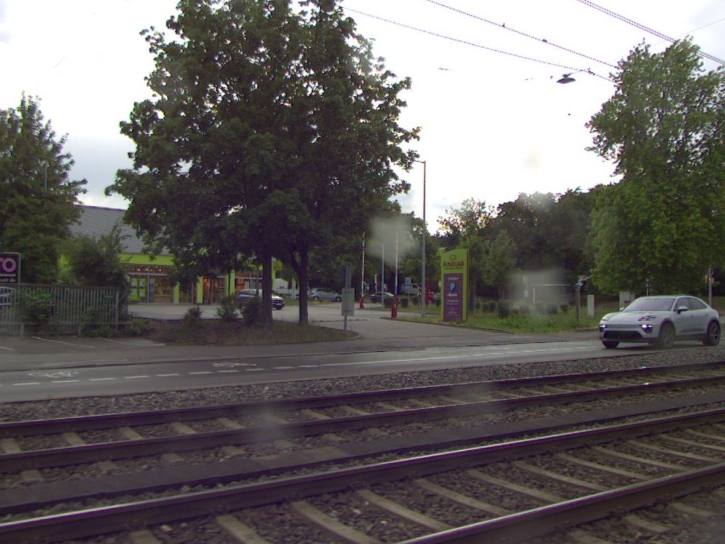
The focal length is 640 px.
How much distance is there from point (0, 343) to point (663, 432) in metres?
16.3

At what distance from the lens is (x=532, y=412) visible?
8.73 metres

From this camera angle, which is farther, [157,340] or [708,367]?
[157,340]

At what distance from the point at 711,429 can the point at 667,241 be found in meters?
33.8

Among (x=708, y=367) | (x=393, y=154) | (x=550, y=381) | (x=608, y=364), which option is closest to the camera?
(x=550, y=381)

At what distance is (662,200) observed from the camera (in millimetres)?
40020

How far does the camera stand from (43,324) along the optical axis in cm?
2258

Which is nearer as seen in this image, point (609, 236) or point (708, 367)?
point (708, 367)

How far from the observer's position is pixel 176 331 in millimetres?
23998

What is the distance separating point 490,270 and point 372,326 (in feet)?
47.5

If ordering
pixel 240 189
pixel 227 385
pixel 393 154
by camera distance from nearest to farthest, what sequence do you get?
pixel 227 385, pixel 240 189, pixel 393 154

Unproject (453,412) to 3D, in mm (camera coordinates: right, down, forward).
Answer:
(1179, 1809, 8806)

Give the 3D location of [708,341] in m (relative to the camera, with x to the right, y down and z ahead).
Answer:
(9.53, 1.88, 19.37)

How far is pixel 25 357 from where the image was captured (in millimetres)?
14805

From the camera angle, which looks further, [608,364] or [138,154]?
[138,154]

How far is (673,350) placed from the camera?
57.0 feet

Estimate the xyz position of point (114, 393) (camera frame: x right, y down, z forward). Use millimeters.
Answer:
(-3454, 1630, 8532)

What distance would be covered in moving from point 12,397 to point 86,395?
3.08ft

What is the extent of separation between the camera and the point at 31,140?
118 feet

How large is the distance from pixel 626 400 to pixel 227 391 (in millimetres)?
5801

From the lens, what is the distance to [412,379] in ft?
37.1

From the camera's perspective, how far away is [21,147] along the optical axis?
32936 millimetres

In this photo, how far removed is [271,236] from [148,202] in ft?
16.0
